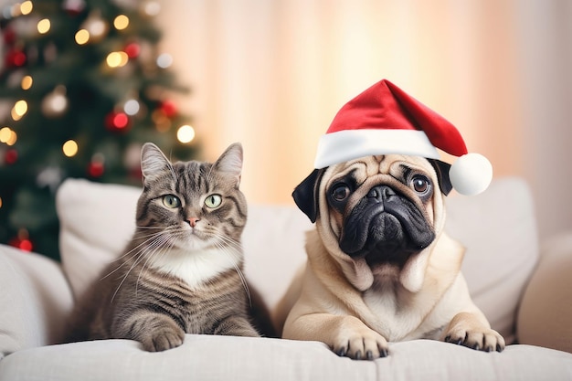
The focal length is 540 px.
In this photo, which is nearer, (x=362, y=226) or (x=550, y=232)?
(x=362, y=226)

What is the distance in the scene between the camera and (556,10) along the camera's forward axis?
3033mm

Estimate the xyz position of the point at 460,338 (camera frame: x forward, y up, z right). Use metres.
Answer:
(1.17, -0.32, 0.38)

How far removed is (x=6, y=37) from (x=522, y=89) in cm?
295

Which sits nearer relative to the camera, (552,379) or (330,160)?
(552,379)

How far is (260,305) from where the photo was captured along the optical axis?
1606 mm

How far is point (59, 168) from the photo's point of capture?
2840mm

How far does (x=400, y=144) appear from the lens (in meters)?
1.30

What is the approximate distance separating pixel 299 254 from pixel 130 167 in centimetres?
144

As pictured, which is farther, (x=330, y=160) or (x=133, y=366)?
(x=330, y=160)

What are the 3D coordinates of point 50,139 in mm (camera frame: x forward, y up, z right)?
(2922, 279, -1282)

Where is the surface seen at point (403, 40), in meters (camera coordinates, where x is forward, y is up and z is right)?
(3.31, 0.93, 0.73)

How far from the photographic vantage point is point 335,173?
1.38 metres

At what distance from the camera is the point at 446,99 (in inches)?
127

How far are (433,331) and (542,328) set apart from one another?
365 mm

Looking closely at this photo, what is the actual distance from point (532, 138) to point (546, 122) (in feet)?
0.38

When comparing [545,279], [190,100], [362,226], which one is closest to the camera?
[362,226]

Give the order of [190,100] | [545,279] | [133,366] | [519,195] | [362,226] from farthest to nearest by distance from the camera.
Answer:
[190,100]
[519,195]
[545,279]
[362,226]
[133,366]

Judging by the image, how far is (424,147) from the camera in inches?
52.3

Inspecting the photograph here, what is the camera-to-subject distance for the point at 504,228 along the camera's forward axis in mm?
1911

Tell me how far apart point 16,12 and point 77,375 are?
262 centimetres

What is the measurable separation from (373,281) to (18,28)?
2.71 metres

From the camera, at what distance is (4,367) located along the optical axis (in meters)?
1.06
